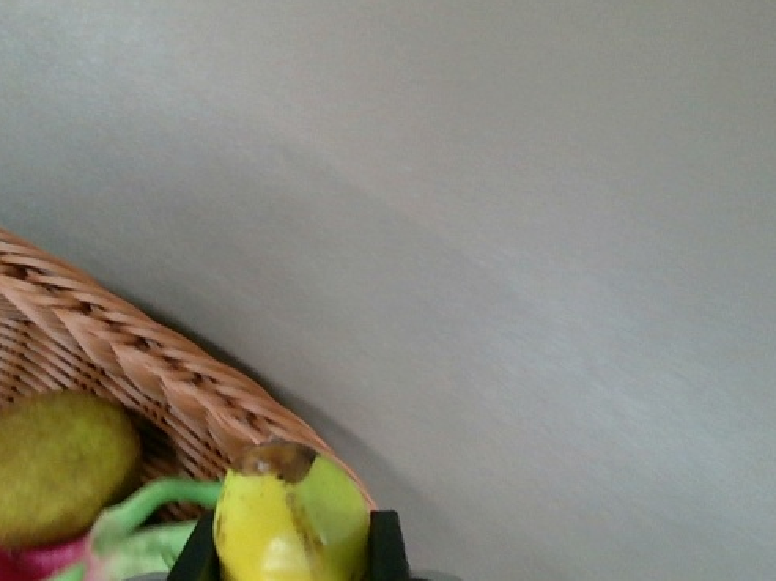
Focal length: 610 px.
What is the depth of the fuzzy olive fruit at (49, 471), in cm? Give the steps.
Real span ≈ 5.7 cm
Opposite edges: (15, 404), (81, 535)
Apparent span = sqrt((81 - 15)^2 + (535 - 404)^2) = 147 px
Depth = focal length * real span / apparent span = 610 * 5.7 / 147 = 23.7 cm
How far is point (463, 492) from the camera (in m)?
0.275
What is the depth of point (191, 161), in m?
0.273
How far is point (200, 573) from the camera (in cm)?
12.7
